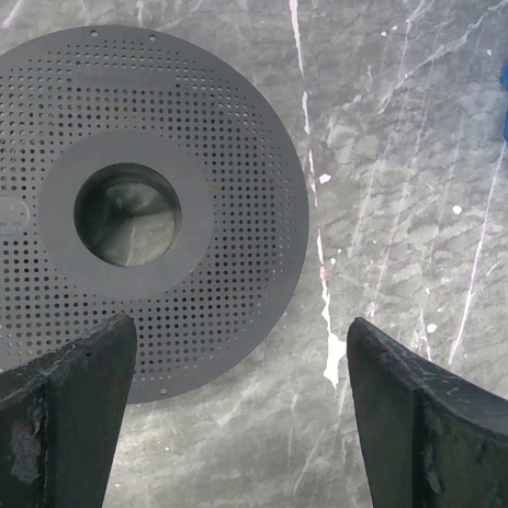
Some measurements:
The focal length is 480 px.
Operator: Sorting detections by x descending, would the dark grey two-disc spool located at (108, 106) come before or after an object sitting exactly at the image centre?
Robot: After.
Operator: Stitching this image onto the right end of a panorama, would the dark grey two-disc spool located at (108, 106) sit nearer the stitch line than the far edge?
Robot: Yes.
